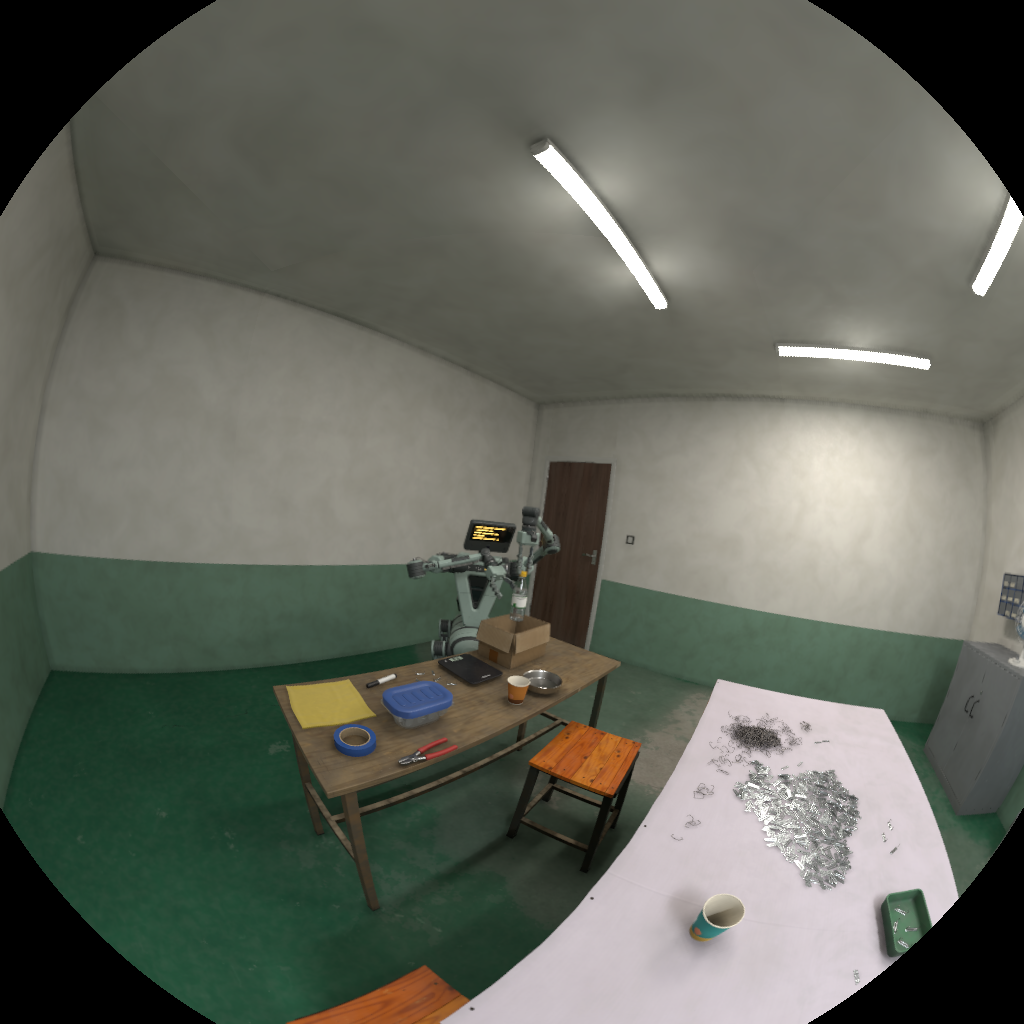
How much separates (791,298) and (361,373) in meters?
2.934

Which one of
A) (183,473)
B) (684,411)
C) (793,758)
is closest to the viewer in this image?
(793,758)

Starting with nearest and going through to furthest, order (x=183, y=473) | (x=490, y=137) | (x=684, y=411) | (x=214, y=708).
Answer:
(x=490, y=137), (x=214, y=708), (x=183, y=473), (x=684, y=411)

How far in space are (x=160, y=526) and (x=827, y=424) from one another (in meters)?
5.061

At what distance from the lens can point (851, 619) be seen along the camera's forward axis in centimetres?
191.8

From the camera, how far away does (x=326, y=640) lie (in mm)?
2461

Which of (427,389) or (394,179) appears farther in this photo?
(427,389)

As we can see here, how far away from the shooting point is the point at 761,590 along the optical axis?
2.509 meters

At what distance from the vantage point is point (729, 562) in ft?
8.947

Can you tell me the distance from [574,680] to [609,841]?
84.7 centimetres

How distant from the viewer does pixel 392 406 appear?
8.993ft

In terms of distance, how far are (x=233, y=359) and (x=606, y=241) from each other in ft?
7.669

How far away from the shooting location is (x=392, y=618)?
9.674ft

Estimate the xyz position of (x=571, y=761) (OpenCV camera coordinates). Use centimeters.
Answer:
(21.8, 91.4, 107.2)

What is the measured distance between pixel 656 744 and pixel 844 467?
266.8 cm

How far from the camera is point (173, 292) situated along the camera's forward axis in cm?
122.6

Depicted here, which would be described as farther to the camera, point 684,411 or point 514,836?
point 684,411

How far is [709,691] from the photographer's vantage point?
2585 millimetres

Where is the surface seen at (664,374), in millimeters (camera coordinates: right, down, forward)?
(1296, -1168, 2685)

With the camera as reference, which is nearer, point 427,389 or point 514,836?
point 514,836

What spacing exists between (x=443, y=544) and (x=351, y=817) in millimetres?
2801

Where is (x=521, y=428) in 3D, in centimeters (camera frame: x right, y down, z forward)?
(10.9, -96.0, 402.0)

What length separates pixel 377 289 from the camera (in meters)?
1.872
